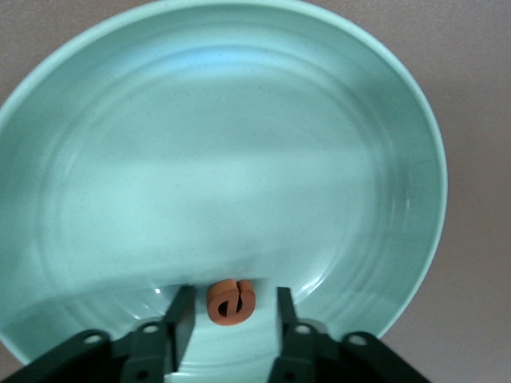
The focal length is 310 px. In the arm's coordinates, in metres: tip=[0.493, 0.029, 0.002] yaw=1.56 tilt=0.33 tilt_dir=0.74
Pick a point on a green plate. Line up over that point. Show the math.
Green plate: pixel (201, 143)
Where the gripper would land: (237, 305)
Error right in the image ≈ -0.012 m
Error up in the image ≈ 0.087 m
Image right, in the arm's axes = (cos(yaw), sin(yaw)) = (cos(1.56), sin(1.56)) = (0.011, 1.000)
Image up, in the arm's axes = (-sin(yaw), cos(yaw)) = (-1.000, 0.011)
Move = error right · image right + error up · image up = -0.012 · (0.011, 1.000) + 0.087 · (-1.000, 0.011) = (-0.087, -0.011) m
New position = tip + move = (0.493, 0.029) + (-0.087, -0.011) = (0.406, 0.018) m
Length of the move = √((-0.087)² + (-0.011)²) = 0.088 m
Lined up to begin with (within 0.02 m)? 0.088 ≥ 0.02, so no
